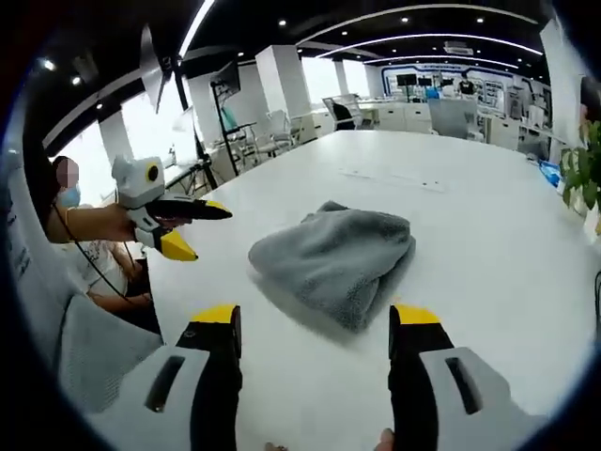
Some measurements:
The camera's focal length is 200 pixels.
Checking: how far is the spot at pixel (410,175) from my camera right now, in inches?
About 18 in from the camera.
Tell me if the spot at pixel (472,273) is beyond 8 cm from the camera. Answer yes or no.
yes
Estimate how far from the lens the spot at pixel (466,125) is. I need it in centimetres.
Roughly 152 cm.
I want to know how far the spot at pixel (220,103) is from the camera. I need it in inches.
Its depth is about 69 in.
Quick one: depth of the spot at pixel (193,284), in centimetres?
Approximately 31 cm.
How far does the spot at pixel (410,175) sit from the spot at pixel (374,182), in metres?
Looks like 0.11 m.
